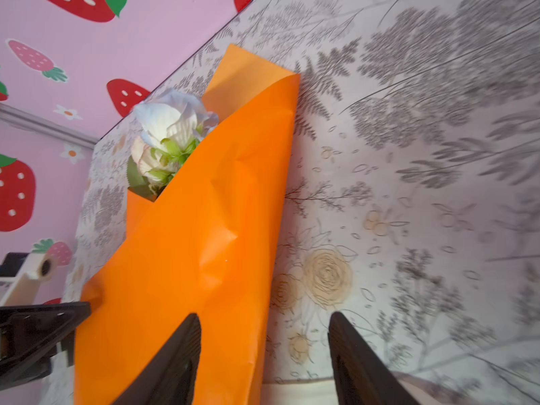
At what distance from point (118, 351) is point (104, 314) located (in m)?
0.044

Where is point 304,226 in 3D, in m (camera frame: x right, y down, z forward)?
(0.029, 0.019, 0.195)

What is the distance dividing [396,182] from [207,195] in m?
0.148

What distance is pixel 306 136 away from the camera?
0.212 m

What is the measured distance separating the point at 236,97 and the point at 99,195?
478 mm

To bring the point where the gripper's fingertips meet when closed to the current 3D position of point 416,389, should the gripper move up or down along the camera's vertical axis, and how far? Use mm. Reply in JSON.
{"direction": "down", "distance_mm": 50}

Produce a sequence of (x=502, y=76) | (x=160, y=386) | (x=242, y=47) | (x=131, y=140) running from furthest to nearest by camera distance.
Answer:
(x=131, y=140) → (x=242, y=47) → (x=502, y=76) → (x=160, y=386)

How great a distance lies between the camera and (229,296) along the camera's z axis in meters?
0.179

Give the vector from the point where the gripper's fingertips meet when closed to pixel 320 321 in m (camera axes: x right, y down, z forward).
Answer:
(0.040, 0.034, 0.076)

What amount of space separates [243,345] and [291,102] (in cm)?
18.2

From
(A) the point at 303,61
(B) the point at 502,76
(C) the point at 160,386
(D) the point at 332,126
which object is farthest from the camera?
(A) the point at 303,61

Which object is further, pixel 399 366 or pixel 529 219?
pixel 399 366

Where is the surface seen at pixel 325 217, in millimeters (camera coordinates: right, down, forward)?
(44, 11, 185)

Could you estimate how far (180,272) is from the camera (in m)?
0.211

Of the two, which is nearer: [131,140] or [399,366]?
[399,366]

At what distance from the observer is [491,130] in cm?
13.4

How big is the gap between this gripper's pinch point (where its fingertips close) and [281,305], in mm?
105

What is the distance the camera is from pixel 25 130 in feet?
1.991

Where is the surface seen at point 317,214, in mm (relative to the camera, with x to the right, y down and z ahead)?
(39, 9, 190)

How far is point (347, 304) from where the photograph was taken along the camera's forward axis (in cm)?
16.3

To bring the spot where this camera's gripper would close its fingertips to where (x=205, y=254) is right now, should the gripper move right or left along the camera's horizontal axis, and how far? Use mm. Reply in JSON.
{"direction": "left", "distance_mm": 53}

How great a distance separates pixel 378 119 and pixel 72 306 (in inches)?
14.00

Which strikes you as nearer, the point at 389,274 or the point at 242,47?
the point at 389,274

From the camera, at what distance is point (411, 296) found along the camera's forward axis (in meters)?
0.142

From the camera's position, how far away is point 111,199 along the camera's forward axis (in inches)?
19.58

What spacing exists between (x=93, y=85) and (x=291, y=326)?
2.085ft

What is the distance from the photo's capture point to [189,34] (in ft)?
1.302
